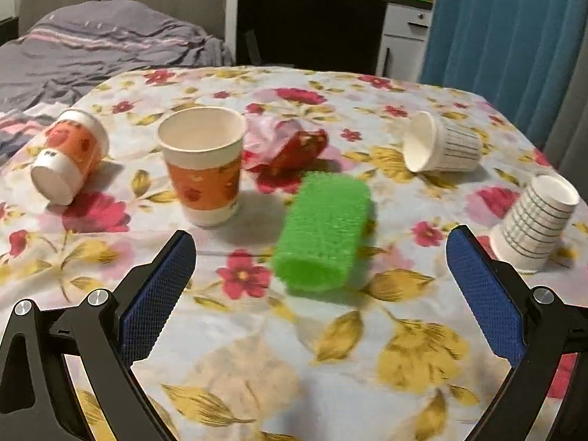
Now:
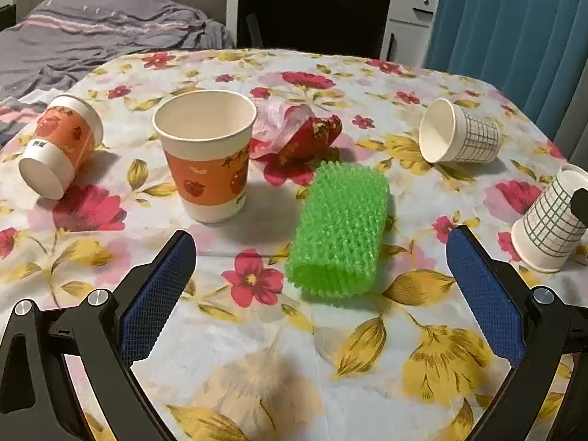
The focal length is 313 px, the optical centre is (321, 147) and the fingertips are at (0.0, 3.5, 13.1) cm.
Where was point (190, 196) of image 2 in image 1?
[188, 202]
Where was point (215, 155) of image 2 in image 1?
[211, 164]
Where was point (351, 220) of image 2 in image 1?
[333, 224]
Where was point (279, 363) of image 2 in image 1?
[265, 349]
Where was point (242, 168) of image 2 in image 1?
[235, 177]
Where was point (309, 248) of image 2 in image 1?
[294, 248]
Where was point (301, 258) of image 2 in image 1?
[287, 257]
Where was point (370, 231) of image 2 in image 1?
[351, 233]
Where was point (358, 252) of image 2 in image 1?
[339, 253]
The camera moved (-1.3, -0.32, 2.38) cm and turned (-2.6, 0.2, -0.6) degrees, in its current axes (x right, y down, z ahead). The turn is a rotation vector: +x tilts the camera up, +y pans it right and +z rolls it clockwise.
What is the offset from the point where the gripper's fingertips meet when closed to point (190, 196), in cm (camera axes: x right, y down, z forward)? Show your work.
Same point in image 1: (188, 202)
Lens distortion: too large to triangulate
Estimated depth ≈ 19.8 cm
Right of the camera ≈ -9.0 cm
Down from the camera ≈ 3.3 cm
Offset = (right, down, depth) − fingertips = (-9.0, 3.3, 19.8) − (0.0, 3.5, 13.1) = (-9.0, -0.2, 6.7) cm
Is that point where the fingertips would close? no
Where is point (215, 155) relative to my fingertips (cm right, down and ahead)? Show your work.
Same point in image 1: (211, 164)
Lens distortion: small
Without the rotation = (211, 164) rotated by (2.6, -0.2, 0.6) degrees = (210, 149)
Parallax in y = 149 − 155 = -6 px, too small to triangulate
Estimated depth ≈ 17.8 cm
Right of the camera ≈ -6.3 cm
Down from the camera ≈ 0.5 cm
Offset = (right, down, depth) − fingertips = (-6.3, 0.5, 17.8) − (0.0, 3.5, 13.1) = (-6.3, -3.0, 4.7) cm
Is that point where the fingertips would close? no
